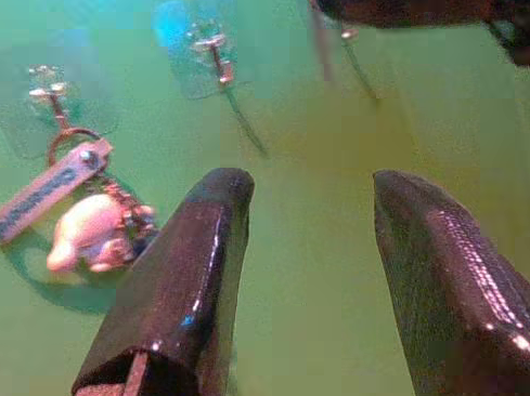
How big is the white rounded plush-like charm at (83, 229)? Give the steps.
Real size: about 3.4 cm
Endpoints: (78, 202), (92, 270)
Apparent size = sqrt((92 - 78)^2 + (270 - 202)^2) = 69 px
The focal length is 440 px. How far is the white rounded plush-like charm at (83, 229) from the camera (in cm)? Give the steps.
Distance from the camera = focal length * real size / apparent size = 440 * 3.4 / 69 = 21.7 cm
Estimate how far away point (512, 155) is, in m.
0.374
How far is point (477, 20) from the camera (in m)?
0.158
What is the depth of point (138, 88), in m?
0.243
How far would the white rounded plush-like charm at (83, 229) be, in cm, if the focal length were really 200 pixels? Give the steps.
Distance from the camera = focal length * real size / apparent size = 200 * 3.4 / 69 = 9.9 cm
